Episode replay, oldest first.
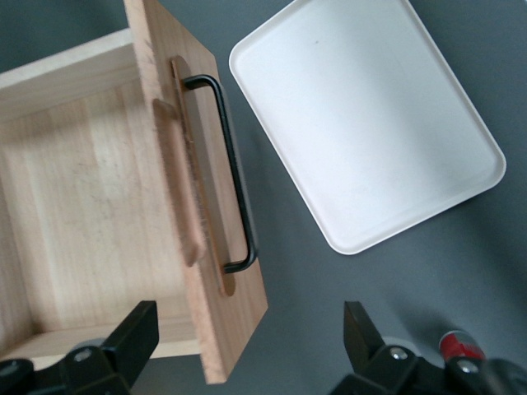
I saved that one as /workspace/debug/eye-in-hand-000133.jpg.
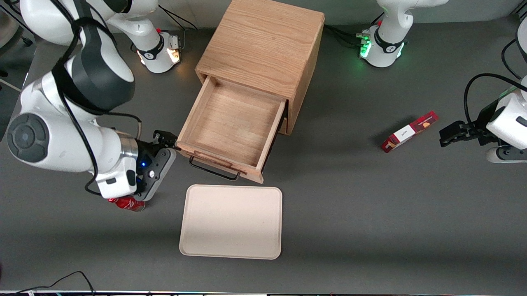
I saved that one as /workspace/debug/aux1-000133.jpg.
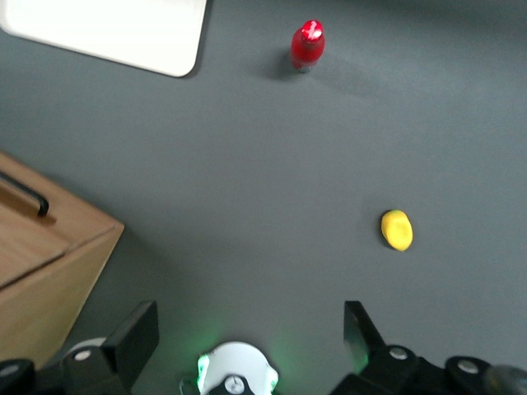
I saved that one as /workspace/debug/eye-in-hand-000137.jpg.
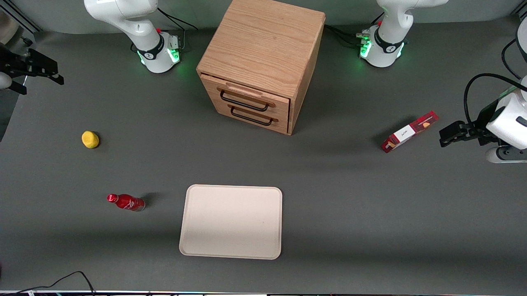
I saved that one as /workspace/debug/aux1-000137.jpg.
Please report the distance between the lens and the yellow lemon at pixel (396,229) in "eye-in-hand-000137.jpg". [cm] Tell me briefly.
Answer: I'd estimate 61.9 cm.
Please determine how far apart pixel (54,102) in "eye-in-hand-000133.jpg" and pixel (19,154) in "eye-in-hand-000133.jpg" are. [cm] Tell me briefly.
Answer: Straight line: 8.7 cm.
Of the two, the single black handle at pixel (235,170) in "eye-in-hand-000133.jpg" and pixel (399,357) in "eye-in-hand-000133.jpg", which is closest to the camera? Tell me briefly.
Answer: Pixel (399,357) in "eye-in-hand-000133.jpg" is closer to the camera.
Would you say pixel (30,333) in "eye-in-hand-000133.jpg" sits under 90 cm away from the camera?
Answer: Yes.
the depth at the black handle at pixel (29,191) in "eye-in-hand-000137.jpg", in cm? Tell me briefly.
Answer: It's roughly 53.2 cm from the lens.
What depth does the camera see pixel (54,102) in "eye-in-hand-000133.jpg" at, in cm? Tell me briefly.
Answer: About 35.5 cm.
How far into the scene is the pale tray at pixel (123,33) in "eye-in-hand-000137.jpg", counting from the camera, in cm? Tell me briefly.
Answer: Its depth is about 59.6 cm.
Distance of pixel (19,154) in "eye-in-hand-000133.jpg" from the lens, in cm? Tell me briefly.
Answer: I'd say 38.1 cm.
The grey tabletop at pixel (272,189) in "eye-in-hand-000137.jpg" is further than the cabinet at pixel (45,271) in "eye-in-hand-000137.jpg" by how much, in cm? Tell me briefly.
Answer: Looks like 19.6 cm.
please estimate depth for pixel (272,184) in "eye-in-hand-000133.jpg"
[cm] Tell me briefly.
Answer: The camera is 52.4 cm from pixel (272,184) in "eye-in-hand-000133.jpg".
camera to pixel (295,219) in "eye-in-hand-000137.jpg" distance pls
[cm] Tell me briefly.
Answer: 66.8 cm from the camera.
